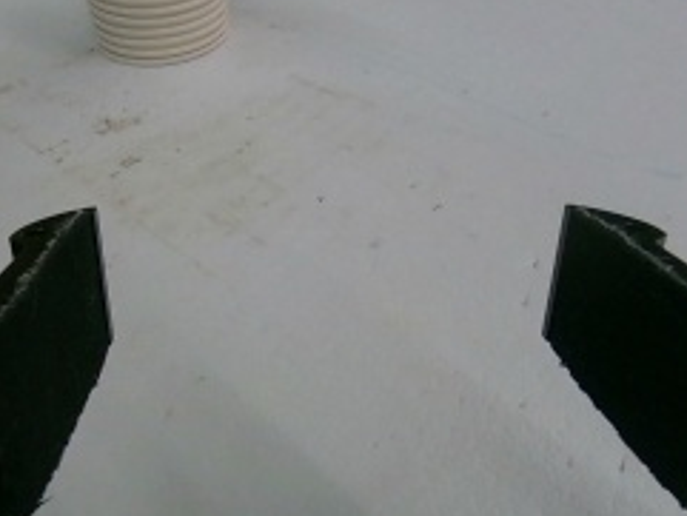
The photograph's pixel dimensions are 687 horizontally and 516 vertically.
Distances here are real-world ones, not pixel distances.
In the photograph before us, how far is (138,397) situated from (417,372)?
8.3cm

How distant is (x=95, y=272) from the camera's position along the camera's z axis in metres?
0.107

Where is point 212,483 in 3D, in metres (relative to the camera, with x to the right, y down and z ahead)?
(-0.035, 0.059, 0.159)

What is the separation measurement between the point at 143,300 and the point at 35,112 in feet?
0.449

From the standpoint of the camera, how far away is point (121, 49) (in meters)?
0.309

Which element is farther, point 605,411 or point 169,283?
point 169,283

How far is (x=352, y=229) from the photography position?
23.1 cm

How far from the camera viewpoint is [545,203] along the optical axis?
0.247 m

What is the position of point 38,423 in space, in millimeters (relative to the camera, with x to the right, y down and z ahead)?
(-41, 22, 78)

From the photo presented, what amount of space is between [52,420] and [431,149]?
0.213m

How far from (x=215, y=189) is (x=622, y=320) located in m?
0.178

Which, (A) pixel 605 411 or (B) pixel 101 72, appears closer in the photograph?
(A) pixel 605 411

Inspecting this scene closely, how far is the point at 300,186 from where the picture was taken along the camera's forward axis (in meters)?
0.248

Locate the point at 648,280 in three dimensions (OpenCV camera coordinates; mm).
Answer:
(42, 3, 90)

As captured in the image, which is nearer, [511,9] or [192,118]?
[192,118]

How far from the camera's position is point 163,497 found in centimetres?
15.5

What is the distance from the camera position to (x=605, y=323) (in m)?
0.099

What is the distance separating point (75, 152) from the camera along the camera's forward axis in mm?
258

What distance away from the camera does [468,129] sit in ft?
0.920

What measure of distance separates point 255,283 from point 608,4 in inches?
11.48

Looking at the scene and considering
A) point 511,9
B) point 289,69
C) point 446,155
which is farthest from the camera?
point 511,9

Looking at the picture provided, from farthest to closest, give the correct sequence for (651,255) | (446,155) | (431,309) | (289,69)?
(289,69)
(446,155)
(431,309)
(651,255)

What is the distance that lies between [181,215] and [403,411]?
113 millimetres
